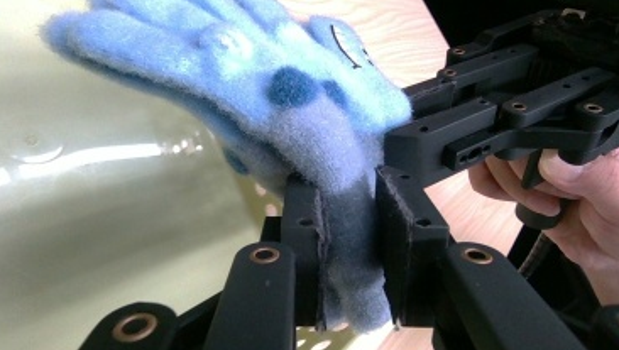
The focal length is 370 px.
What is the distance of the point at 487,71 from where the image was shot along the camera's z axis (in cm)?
16.0

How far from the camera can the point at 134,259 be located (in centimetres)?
18.6

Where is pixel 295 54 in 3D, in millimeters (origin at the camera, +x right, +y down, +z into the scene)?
(-4, -35, 108)

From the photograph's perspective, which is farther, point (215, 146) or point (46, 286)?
point (215, 146)

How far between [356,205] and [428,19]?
0.609m

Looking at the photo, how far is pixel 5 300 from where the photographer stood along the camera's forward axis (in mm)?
151

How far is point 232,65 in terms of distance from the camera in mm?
87

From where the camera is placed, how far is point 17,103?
7.02 inches

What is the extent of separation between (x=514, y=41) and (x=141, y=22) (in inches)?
6.61

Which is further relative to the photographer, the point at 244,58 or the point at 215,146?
the point at 215,146

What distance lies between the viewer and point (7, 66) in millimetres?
181

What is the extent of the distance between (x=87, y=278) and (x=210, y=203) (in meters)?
0.075

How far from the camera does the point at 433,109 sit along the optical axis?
0.153 metres

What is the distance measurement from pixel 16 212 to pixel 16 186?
0.47 inches

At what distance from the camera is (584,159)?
0.135 meters

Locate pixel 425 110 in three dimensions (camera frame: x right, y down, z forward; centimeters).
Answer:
(4.8, -2.7, 15.1)

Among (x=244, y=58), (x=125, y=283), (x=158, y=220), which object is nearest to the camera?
(x=244, y=58)

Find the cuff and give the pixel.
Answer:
(350,257)
